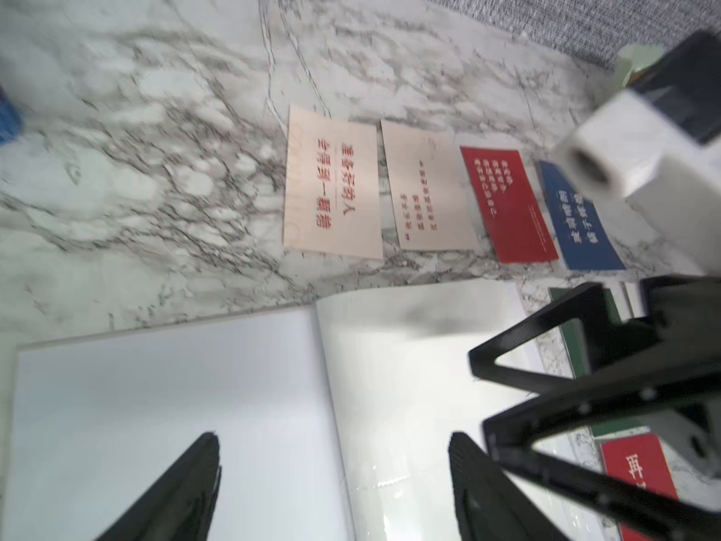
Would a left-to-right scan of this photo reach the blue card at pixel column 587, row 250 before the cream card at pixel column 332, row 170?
no
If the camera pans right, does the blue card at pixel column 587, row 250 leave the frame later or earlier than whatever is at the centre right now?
later
